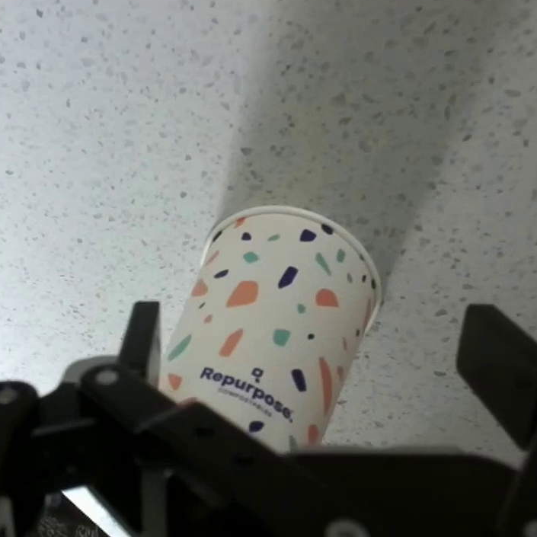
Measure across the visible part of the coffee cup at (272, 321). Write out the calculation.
Physical size ~ 7.0 cm
Opposite edges: (193, 287), (354, 357)
Size in the image = sqrt((354 - 193)**2 + (357 - 287)**2) = 176 px
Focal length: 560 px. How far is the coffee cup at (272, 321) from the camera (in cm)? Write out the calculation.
Distance from the camera = focal length * physical size / size in the image = 560 * 7.0 / 176 = 22.3 cm
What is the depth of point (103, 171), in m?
0.28
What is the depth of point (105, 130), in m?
0.26
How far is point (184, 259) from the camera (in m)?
0.29
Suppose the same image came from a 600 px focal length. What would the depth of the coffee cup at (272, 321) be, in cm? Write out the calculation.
Distance from the camera = focal length * physical size / size in the image = 600 * 7.0 / 176 = 23.9 cm
